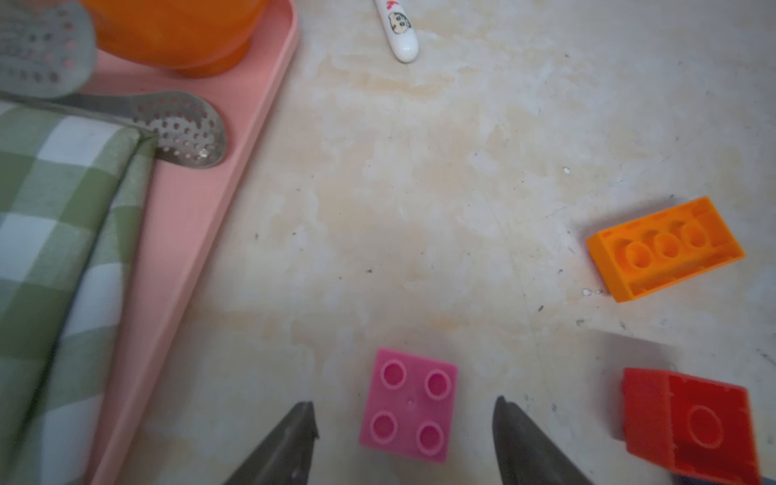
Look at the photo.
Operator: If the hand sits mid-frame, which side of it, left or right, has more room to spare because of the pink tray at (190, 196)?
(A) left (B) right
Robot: (B)
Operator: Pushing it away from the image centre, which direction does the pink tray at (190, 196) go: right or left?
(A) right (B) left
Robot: (B)
